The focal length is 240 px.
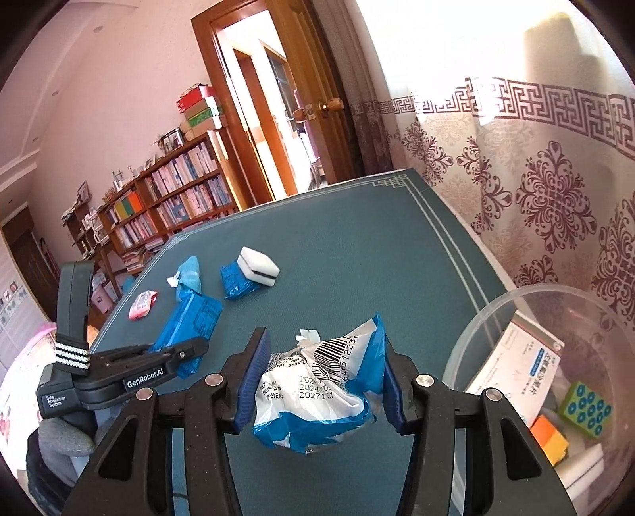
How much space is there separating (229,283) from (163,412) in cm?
29.5

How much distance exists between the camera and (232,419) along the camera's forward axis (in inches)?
2.46

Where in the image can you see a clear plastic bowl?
(476, 330)

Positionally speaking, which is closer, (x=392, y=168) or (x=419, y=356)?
(x=419, y=356)

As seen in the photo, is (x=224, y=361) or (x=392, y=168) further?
(x=392, y=168)

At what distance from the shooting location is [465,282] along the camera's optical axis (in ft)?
0.788

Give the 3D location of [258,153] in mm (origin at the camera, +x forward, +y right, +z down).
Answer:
(1481, -399, -773)

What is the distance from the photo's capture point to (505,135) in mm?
174

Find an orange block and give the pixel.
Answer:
[552,441]

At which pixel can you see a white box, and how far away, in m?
[516,365], 0.125 m

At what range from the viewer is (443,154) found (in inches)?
15.08

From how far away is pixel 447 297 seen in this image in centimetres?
23.4

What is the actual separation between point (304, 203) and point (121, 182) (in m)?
2.077

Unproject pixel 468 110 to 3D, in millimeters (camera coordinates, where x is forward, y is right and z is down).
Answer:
(302, 266, -279)

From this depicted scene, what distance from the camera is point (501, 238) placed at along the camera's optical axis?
24.2 centimetres

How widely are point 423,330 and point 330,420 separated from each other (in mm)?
164

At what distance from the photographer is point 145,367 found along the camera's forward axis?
0.423ft

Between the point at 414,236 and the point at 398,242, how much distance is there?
0.027 meters

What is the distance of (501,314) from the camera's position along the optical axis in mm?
164

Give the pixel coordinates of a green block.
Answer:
(587, 409)

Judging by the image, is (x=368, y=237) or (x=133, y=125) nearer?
(x=368, y=237)
